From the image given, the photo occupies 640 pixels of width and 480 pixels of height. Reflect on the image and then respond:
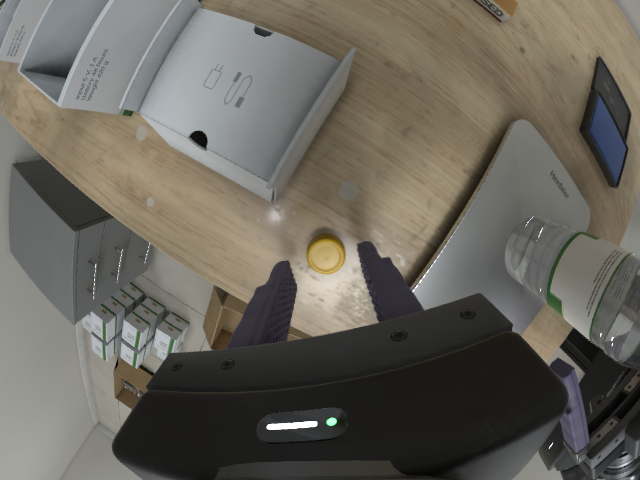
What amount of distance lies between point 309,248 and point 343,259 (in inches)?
1.09

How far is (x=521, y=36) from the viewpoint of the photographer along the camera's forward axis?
0.470ft

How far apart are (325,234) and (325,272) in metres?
0.030

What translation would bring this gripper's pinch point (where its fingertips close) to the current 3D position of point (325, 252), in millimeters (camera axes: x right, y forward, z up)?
(0, 13, 10)

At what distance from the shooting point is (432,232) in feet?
0.672

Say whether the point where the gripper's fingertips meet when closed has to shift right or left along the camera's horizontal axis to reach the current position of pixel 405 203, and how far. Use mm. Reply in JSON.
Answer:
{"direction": "right", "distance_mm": 64}

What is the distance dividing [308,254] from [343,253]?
2.7 cm

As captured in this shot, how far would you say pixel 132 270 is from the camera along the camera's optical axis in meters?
0.979

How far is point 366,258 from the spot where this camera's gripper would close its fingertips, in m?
0.043

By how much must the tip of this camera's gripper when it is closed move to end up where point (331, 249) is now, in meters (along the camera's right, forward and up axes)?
(0.004, 0.012, 0.012)

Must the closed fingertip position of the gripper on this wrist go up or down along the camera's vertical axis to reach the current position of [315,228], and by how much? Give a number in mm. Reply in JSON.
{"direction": "up", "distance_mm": 28}

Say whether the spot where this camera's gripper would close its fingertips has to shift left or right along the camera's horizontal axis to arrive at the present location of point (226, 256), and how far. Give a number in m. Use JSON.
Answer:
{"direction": "left", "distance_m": 0.086}

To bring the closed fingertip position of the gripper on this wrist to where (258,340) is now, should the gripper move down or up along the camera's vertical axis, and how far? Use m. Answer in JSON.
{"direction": "down", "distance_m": 0.021}

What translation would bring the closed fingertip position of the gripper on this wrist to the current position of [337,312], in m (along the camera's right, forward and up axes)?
(0.011, 0.043, -0.047)

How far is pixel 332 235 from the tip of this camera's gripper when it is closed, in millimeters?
30

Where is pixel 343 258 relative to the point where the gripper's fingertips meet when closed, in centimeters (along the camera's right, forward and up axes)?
(1.4, 1.4, 0.5)

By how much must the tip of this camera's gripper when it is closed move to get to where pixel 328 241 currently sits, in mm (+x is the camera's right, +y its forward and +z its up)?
(2, 10, 18)

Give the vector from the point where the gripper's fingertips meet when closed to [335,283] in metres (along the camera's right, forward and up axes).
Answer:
(0.009, 0.035, -0.018)

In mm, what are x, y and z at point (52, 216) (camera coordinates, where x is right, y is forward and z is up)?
(-835, 493, 73)

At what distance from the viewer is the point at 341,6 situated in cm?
15.0
